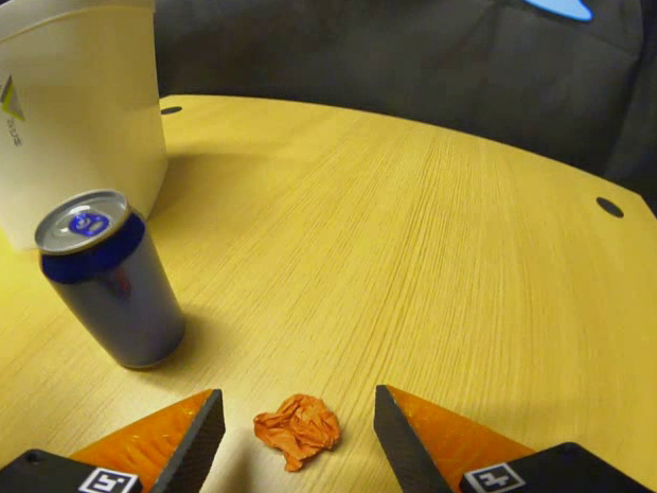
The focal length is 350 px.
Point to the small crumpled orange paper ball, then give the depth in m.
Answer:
(298,428), 0.151 m

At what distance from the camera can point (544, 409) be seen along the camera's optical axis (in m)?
0.172

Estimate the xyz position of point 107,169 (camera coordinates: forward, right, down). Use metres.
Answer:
(0.234, -0.173, -0.076)

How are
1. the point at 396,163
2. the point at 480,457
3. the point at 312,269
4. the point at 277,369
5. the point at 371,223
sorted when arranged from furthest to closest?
the point at 396,163 → the point at 371,223 → the point at 312,269 → the point at 277,369 → the point at 480,457

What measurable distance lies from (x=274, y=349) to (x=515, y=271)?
0.221 metres

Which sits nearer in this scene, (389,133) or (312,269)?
(312,269)

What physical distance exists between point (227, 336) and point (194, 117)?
547 millimetres

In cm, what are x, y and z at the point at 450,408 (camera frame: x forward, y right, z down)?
(17.4, 7.4, 10.3)

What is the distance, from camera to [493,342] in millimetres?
217

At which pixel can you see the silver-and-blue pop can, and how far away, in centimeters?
(110, 278), 12.9 centimeters

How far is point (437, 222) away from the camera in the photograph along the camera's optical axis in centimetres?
33.3

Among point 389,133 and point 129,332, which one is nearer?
point 129,332

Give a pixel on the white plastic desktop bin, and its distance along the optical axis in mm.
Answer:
(58,130), 187 mm

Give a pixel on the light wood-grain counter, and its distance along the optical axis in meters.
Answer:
(450, 226), 0.330 meters

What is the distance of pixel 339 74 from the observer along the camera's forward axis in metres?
0.644

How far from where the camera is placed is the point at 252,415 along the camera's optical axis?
163 millimetres

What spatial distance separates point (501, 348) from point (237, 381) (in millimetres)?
177

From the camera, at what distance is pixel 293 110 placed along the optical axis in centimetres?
62.5

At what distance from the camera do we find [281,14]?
56.5cm

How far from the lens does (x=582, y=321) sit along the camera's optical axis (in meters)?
0.236

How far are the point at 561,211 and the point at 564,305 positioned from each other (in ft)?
0.679
